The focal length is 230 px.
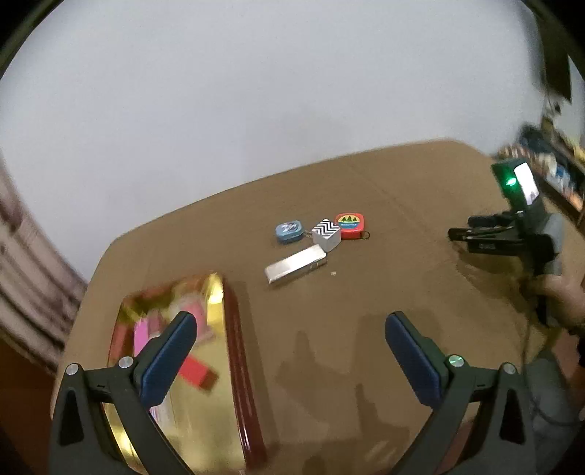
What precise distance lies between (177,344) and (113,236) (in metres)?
0.73

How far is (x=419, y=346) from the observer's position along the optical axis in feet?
0.26

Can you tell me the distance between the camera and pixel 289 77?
15.91 inches

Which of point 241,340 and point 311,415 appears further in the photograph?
point 241,340

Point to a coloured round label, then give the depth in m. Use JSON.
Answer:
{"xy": [350, 225], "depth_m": 0.344}

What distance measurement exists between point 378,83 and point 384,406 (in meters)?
0.66

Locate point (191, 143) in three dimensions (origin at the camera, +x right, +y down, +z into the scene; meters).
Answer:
(-0.244, -0.257, 0.474)

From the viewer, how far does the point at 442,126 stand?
1.758ft

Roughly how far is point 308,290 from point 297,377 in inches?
4.75

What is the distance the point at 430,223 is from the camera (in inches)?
13.19

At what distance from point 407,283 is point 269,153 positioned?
44.8cm

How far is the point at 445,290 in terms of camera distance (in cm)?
24.8

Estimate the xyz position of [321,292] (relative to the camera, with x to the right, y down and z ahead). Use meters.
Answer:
(0.042, 0.060, 0.298)

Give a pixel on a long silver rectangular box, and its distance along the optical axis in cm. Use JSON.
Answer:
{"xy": [295, 263], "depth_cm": 31.5}

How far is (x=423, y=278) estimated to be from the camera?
0.27 m

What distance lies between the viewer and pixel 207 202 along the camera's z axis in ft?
1.79

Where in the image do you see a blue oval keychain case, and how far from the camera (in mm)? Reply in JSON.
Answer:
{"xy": [290, 231], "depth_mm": 365}

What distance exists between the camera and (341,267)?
320 mm

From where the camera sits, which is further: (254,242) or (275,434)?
(254,242)

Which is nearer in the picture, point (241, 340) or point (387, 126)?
point (241, 340)
